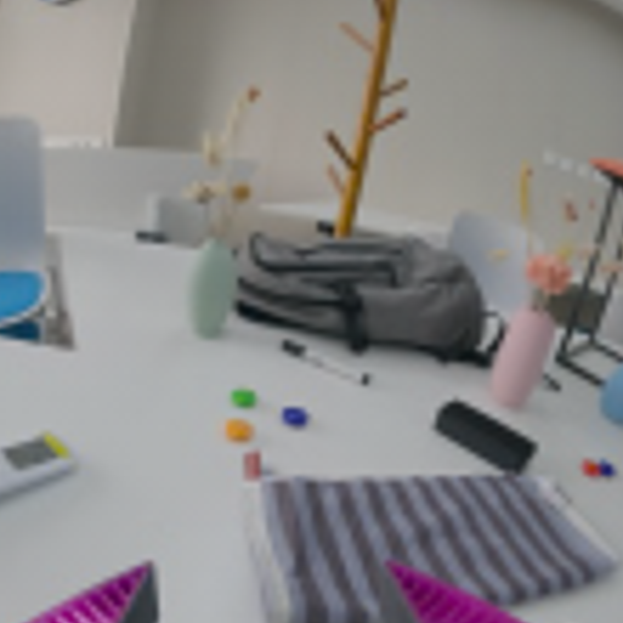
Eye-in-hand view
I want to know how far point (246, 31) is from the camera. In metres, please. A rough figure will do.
2.43 metres.
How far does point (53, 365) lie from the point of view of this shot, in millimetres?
554 millimetres.
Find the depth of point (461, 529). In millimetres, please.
406 millimetres.
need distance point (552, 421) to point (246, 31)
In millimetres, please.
2559 millimetres.
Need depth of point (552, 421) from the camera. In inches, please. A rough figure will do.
28 inches.
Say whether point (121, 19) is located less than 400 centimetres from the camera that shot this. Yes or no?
Yes.
